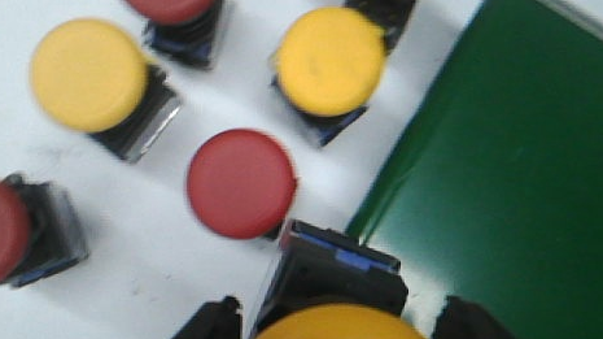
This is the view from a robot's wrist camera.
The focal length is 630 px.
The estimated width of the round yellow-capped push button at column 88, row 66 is 38 mm.
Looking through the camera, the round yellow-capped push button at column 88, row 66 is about 217 mm away.
